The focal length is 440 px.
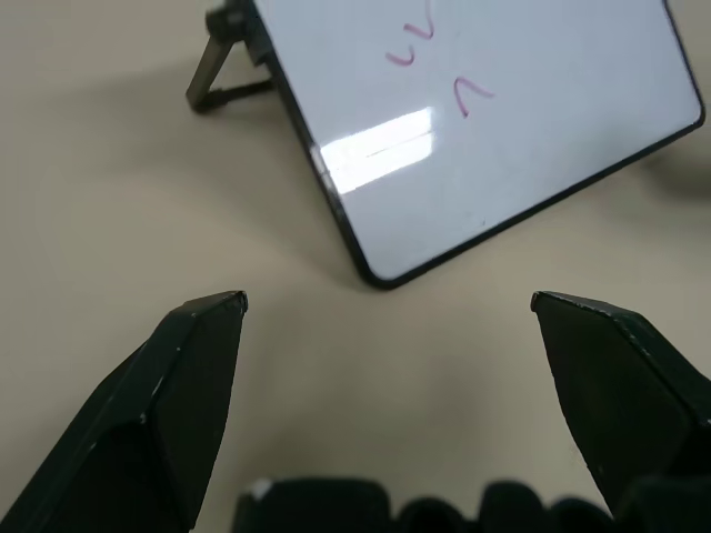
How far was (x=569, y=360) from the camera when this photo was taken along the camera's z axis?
8.7cm

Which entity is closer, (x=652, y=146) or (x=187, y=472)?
(x=187, y=472)

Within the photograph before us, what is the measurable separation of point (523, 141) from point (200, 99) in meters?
0.166

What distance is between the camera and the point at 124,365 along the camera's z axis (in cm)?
6.5

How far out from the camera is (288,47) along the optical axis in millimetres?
175

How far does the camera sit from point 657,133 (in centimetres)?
26.8

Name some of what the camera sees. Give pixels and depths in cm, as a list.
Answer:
- reddish tick (467, 82): 21.0 cm
- pink-purple squiggle (403, 62): 19.6 cm

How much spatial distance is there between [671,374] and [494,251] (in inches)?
6.01

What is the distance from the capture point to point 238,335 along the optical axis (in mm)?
99

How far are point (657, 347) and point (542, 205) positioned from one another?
16.4 centimetres

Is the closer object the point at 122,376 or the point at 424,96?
the point at 122,376

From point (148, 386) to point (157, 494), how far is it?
0.65 inches

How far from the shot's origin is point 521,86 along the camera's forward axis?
0.738 feet

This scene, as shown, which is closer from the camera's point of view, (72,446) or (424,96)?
(72,446)

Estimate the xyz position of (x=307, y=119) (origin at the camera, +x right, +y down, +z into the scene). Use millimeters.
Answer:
(-20, -60, 176)

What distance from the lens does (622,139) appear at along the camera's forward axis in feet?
0.832

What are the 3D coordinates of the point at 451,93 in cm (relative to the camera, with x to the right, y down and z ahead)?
(4.5, -8.3, 20.6)

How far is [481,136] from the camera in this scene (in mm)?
212
